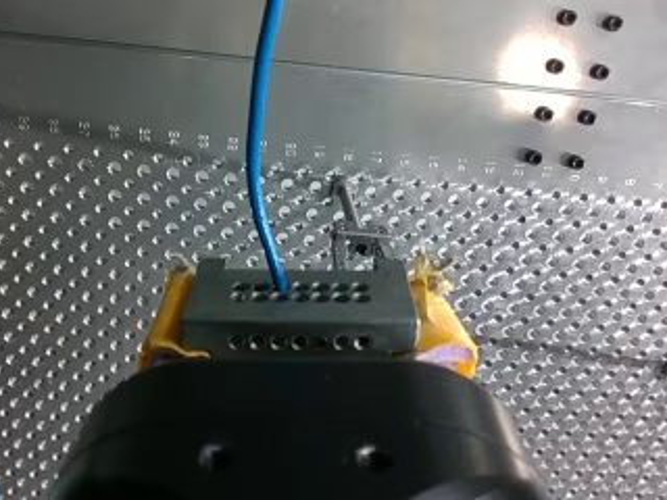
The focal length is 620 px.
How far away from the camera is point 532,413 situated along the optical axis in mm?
520

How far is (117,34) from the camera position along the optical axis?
393mm

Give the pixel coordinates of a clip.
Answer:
(359, 248)

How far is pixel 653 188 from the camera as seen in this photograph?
1.494ft

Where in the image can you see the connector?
(297,307)

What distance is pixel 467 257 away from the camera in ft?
1.53

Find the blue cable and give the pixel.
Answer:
[257,136]

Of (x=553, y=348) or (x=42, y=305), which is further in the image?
(x=553, y=348)

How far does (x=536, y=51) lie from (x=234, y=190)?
8.64 inches

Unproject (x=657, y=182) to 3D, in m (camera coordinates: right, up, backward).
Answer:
(0.227, 0.047, -0.454)

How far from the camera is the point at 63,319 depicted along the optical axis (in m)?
0.47

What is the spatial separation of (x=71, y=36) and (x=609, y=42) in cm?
34.5

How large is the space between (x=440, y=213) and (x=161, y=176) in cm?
19.9

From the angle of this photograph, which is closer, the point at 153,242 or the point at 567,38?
the point at 567,38

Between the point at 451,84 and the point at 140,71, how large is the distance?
204 mm

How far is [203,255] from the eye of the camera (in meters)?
0.45

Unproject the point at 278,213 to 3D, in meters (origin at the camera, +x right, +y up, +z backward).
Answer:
(-0.040, 0.026, -0.444)

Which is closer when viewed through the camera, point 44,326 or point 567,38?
point 567,38

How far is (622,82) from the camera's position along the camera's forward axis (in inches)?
16.80

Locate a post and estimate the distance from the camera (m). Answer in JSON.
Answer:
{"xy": [347, 209], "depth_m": 0.409}

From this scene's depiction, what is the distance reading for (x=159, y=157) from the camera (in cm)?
42.4
